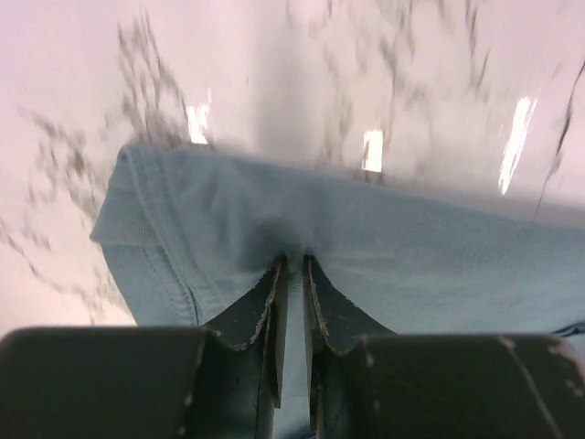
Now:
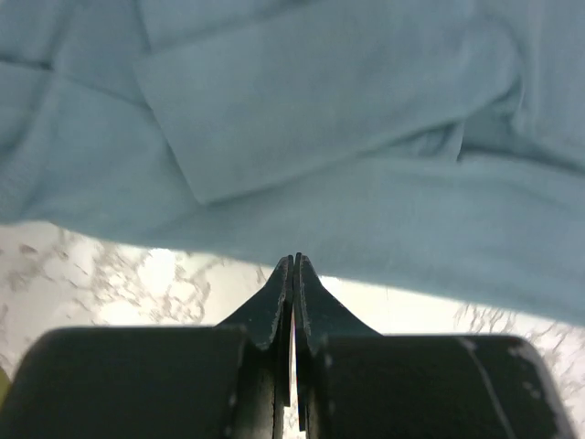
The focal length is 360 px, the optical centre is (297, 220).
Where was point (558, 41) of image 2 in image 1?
out of view
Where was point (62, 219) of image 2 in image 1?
hidden
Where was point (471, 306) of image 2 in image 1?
out of view
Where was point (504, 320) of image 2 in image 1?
out of view
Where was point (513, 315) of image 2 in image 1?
out of view
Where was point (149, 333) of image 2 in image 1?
on the gripper
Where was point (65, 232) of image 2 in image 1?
hidden
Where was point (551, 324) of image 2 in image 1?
out of view
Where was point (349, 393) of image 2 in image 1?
on the gripper
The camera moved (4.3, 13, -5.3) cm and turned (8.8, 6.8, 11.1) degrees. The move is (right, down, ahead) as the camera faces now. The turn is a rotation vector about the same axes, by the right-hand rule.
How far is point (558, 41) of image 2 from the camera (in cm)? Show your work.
Match in image 1: out of view, so can't triangulate
Depth: about 24.2 cm
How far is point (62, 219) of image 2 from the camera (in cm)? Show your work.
Match in image 1: hidden, so can't triangulate
Depth: about 20.7 cm
